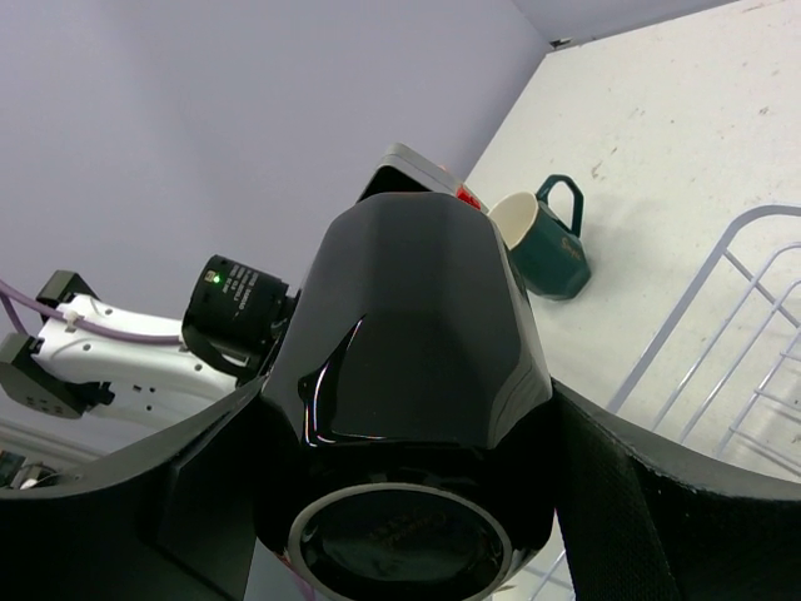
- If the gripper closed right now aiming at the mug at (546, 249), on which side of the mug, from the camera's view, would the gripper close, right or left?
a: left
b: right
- a
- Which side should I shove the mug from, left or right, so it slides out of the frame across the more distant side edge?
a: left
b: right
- b
